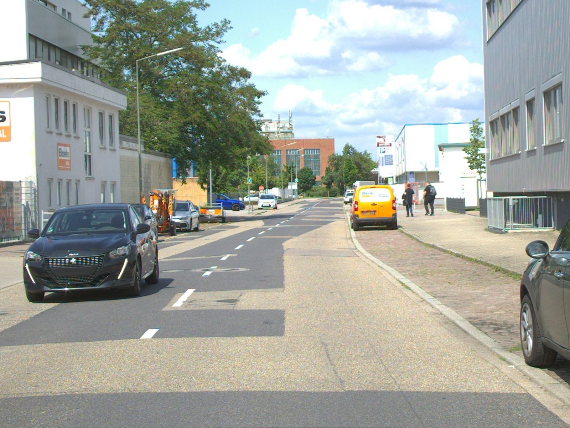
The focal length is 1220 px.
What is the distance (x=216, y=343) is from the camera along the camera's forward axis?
12.5 m

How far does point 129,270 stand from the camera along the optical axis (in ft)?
61.4

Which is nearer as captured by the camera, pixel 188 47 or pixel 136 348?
pixel 136 348

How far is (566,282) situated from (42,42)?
59.8m

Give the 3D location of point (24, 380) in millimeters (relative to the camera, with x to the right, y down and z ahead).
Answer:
(-2175, 1377, 10237)

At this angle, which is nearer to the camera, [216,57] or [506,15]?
[506,15]

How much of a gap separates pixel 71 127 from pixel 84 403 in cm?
3871

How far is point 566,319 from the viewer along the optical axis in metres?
9.53

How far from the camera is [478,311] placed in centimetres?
1608

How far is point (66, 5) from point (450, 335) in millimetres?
65411

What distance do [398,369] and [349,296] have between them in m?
7.62

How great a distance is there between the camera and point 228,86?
70.7 metres

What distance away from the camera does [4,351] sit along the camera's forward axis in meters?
12.5

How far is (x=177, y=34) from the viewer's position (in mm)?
71959

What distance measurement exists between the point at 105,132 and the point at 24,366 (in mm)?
41896

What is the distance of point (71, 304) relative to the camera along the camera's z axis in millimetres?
18127

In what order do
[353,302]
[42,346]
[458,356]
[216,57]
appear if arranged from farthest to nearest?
[216,57]
[353,302]
[42,346]
[458,356]

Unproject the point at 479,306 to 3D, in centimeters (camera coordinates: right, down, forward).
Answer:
(267, 127, 1674)

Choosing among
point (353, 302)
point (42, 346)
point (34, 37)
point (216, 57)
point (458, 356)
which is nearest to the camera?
point (458, 356)

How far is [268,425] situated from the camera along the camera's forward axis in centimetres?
799

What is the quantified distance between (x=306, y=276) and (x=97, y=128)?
30.3 metres

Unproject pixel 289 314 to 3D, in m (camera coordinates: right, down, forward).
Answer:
(0.06, 1.27, 15.62)
